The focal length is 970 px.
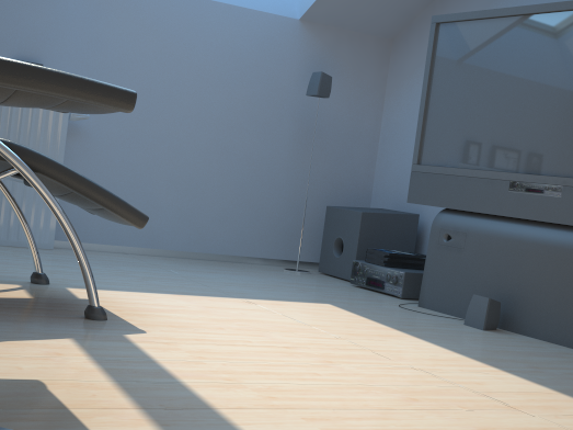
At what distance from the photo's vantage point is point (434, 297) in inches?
183

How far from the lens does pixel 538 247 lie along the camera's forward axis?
415 cm

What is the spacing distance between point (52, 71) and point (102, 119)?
3.30m

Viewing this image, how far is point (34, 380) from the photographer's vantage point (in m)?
2.23

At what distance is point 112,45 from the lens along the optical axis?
5.38 metres

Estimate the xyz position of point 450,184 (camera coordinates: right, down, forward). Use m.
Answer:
(0.79, -0.15, 4.69)

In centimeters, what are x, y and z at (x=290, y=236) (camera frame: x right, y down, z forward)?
(3, 13, 601)

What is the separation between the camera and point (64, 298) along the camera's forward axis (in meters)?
3.53

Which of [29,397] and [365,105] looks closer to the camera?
[29,397]

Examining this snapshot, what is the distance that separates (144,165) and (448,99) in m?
1.80

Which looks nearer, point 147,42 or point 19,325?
point 19,325

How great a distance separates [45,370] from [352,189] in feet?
13.1

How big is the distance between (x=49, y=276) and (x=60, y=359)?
1.65m

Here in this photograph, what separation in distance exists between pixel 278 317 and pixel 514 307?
1.12 meters

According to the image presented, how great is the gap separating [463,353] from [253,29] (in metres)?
2.94

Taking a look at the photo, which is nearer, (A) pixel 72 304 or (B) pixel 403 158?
(A) pixel 72 304

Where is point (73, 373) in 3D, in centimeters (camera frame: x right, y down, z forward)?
(-52, 38, 235)

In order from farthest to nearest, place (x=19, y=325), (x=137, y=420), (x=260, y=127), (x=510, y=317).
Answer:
1. (x=260, y=127)
2. (x=510, y=317)
3. (x=19, y=325)
4. (x=137, y=420)

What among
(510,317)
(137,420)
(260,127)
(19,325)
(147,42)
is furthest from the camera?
(260,127)

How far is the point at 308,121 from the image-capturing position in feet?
19.7

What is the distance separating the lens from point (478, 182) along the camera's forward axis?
4.53 m

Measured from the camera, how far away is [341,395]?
2.49 m

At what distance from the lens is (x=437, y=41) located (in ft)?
16.0
